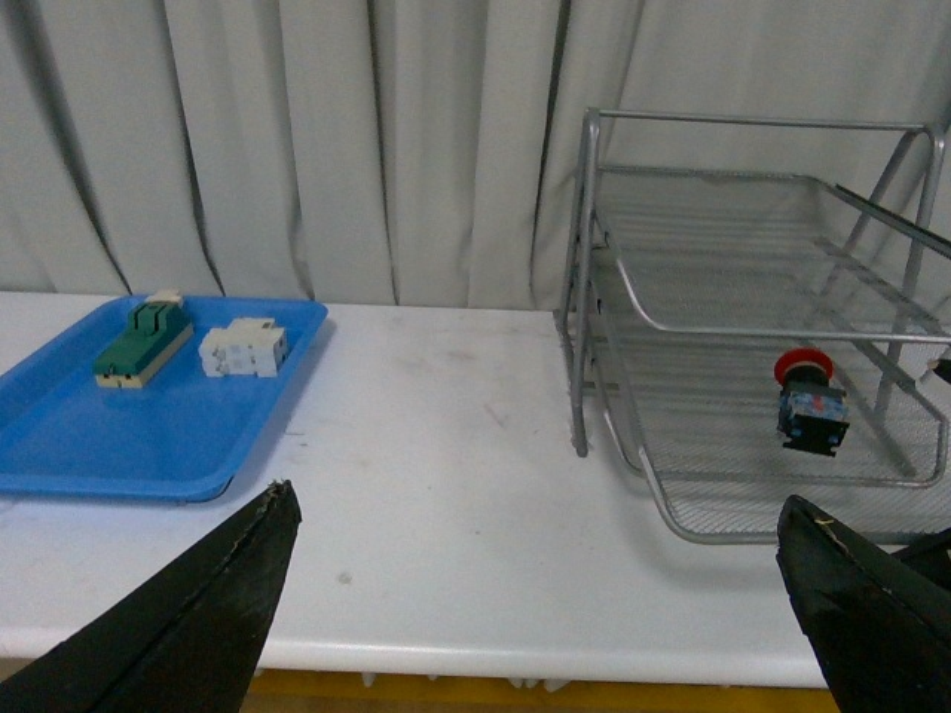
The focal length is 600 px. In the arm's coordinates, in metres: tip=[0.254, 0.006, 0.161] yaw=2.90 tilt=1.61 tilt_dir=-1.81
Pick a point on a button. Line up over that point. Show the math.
Button: pixel (810, 404)
Spot straight below the gripper: below the image
Error right in the image ≈ 0.210 m
Error up in the image ≈ 0.240 m
Image right, in the arm's axes = (cos(yaw), sin(yaw)) = (cos(2.90), sin(2.90)) = (-0.971, 0.239)
Image up, in the arm's axes = (-sin(yaw), cos(yaw)) = (-0.239, -0.971)
Move = error right × image right + error up × image up = 0.210 × (-0.971, 0.239) + 0.240 × (-0.239, -0.971) = (-0.261, -0.183) m
New position = tip + move = (0.254, 0.006) + (-0.261, -0.183) = (-0.007, -0.177) m
Length of the move = √((-0.261)² + (-0.183)²) = 0.319 m
Lined up to begin with (within 0.02 m)? 0.319 ≥ 0.02, so no
